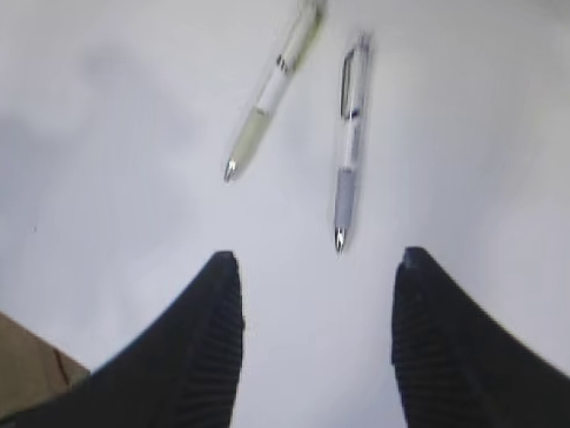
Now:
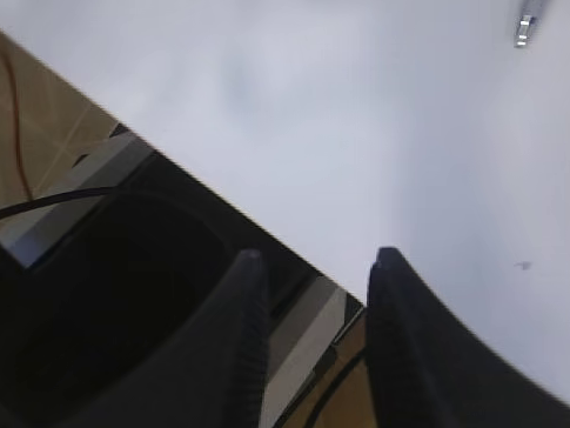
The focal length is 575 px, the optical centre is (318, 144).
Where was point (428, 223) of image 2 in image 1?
[299, 413]
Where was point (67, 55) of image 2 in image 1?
[10, 306]
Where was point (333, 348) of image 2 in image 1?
out of view
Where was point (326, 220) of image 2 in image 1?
hidden
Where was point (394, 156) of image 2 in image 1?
[263, 357]
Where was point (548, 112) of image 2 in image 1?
[373, 304]
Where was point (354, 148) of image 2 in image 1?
hidden
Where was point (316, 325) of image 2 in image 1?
out of view
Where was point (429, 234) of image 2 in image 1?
[302, 423]
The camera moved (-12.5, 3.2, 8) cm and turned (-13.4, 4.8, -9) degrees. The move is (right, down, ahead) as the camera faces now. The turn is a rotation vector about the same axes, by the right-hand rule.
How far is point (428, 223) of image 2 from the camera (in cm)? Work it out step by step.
Same point in image 1: (299, 413)
Lens distortion: small
Corrected for the turn = (299, 413) rotated by (13.4, -4.8, 9) degrees = (225, 255)
Shift in x = 225 − 428 = -203 px
Pixels from centre = 225 − 318 = -93 px
Depth = (focal length × move right − pixels from centre × move ahead) / shift = (575 × (-12.5) − (-93) × 8) / (-203) = (-7187.5 − (-744)) / (-203) = -6443.5 / (-203) = 31.7 cm
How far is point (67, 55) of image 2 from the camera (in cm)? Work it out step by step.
Same point in image 1: (10, 306)
Lens distortion: small
Corrected for the turn = (10, 306) rotated by (13.4, -4.8, 9) degrees = (-57, 118)
Shift in x = -57 − 67 = -124 px
Pixels from centre = -57 − 318 = -375 px
Depth = (focal length × move right − pixels from centre × move ahead) / shift = (575 × (-12.5) − (-375) × 8) / (-124) = (-7187.5 − (-3000)) / (-124) = -4187.5 / (-124) = 33.8 cm
